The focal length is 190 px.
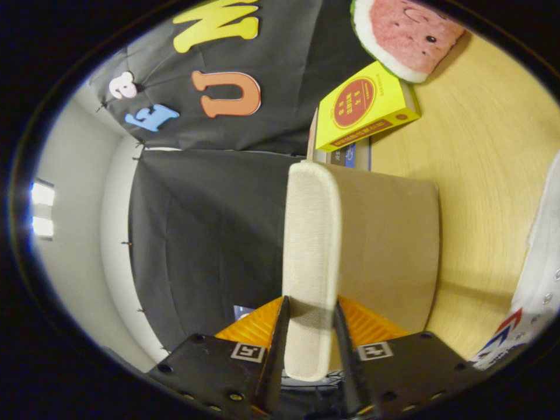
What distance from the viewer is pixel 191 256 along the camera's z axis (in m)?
1.048

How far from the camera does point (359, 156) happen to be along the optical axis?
0.365 metres

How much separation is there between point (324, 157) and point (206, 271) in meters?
1.001

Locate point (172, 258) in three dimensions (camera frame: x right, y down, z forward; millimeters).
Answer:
(-724, 346, 1054)

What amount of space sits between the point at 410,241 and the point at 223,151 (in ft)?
3.638

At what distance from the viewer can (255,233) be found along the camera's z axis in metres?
1.025

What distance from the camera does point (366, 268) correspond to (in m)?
0.125

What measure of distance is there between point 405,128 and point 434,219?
0.669 feet

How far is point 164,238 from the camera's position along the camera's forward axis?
106.9 cm

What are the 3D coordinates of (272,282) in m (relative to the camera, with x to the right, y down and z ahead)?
(-0.057, 0.476, 1.022)

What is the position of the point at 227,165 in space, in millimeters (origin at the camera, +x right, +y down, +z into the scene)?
(-315, -290, 1042)

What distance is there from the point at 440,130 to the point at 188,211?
1198 mm

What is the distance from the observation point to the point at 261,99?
0.619 metres

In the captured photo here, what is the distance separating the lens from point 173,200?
1.081 m

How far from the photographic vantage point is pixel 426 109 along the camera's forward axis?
0.177 metres

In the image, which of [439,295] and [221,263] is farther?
[221,263]

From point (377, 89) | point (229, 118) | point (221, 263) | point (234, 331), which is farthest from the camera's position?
point (221, 263)

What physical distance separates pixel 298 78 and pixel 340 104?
278 mm

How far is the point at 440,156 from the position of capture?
16.3 centimetres

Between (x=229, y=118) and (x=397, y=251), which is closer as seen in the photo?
(x=397, y=251)

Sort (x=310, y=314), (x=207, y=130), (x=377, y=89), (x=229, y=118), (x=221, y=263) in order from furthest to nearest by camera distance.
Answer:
(x=221, y=263) > (x=207, y=130) > (x=229, y=118) > (x=377, y=89) > (x=310, y=314)

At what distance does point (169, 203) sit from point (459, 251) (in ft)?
4.377

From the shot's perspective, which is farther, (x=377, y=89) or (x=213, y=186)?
(x=213, y=186)
